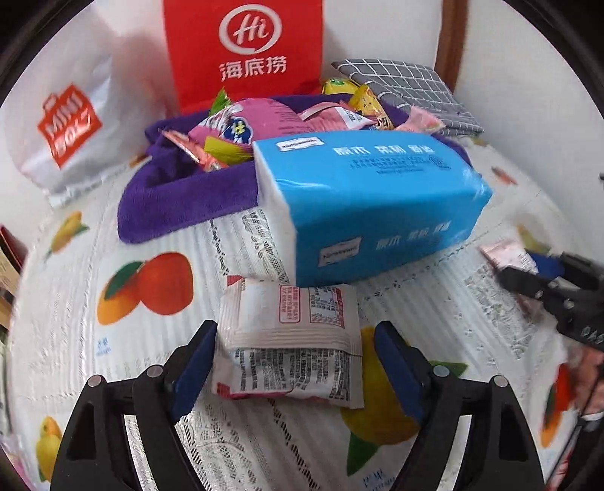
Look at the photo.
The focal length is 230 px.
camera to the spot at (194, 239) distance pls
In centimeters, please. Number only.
15.8
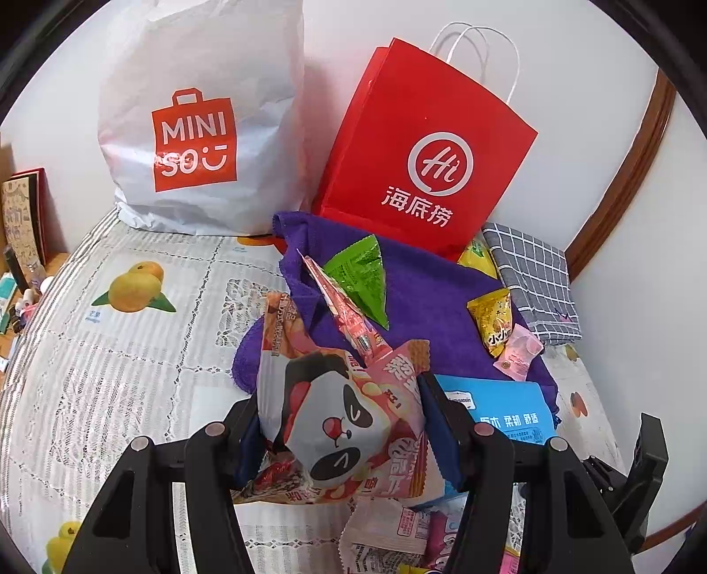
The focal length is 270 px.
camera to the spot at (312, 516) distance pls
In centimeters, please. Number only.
13.3
